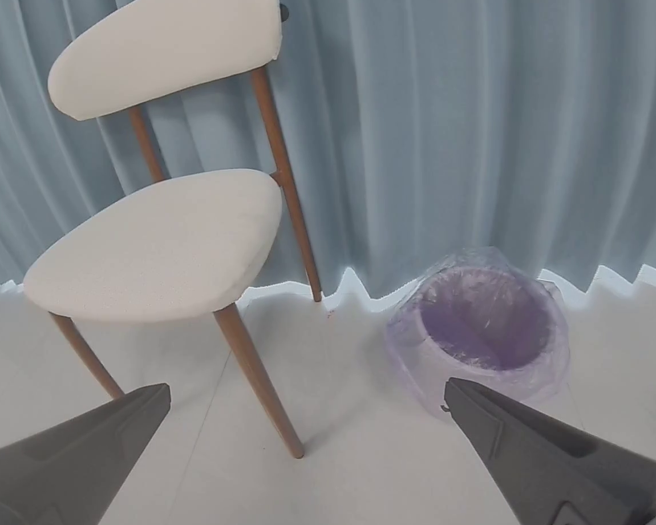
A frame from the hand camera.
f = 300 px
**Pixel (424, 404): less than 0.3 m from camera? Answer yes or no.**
no

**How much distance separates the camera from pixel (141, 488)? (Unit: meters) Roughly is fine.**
0.45 m

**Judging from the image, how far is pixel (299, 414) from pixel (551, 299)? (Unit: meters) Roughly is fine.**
0.52 m

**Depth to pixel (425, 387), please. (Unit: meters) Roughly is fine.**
0.41 m

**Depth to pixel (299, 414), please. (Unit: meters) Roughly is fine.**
0.59 m

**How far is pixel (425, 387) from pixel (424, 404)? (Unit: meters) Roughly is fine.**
0.04 m

